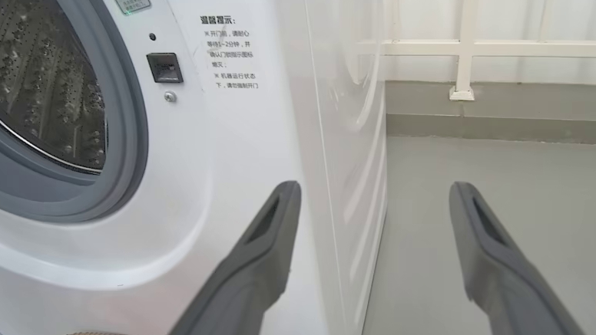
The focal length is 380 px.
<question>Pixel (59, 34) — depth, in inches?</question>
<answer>28.7</answer>
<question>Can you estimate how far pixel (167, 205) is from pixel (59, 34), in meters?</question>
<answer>0.532</answer>
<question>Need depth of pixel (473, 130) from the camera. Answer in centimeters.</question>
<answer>105.7</answer>
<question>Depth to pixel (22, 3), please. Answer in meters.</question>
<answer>0.677</answer>
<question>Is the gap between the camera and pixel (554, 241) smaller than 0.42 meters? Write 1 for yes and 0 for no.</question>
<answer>0</answer>
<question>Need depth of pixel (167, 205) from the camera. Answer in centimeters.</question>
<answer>38.1</answer>
